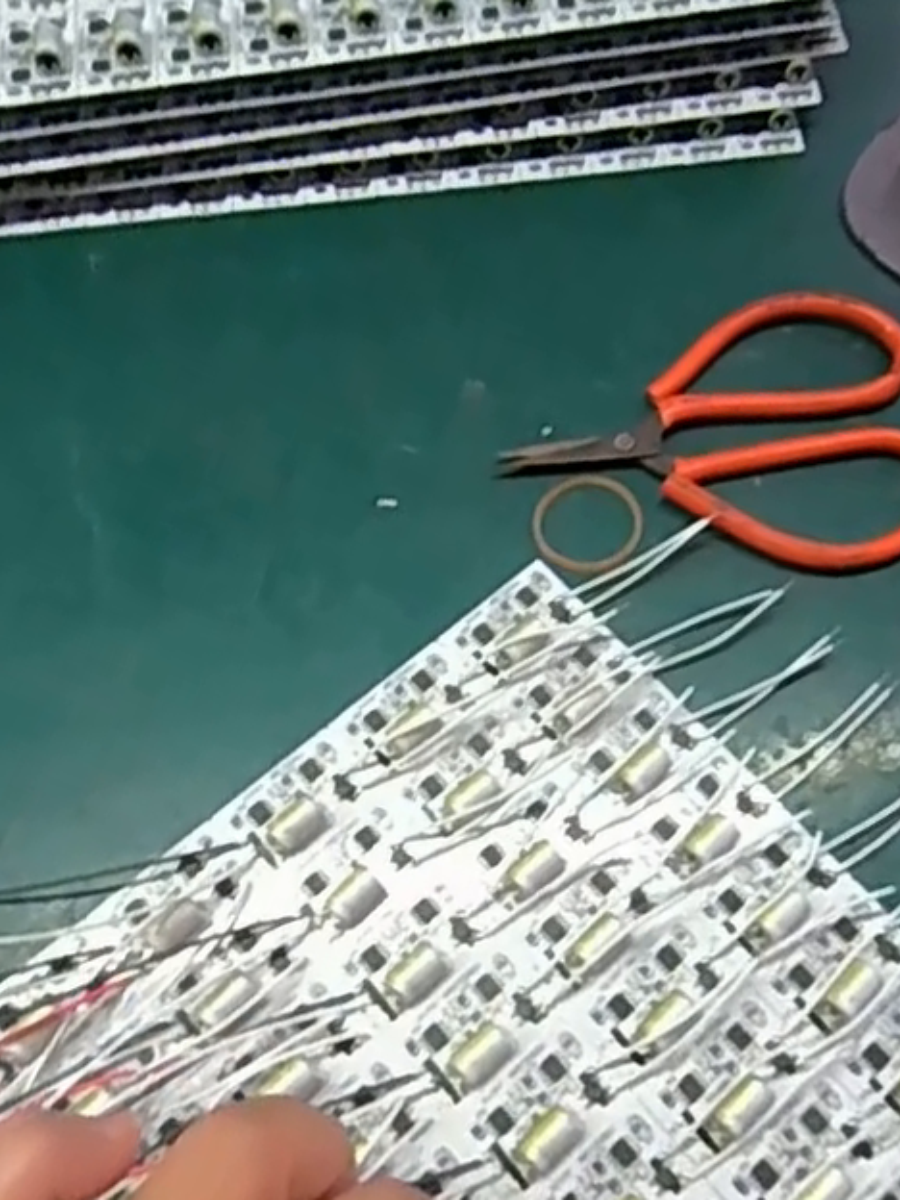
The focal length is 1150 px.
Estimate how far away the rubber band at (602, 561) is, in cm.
30.7
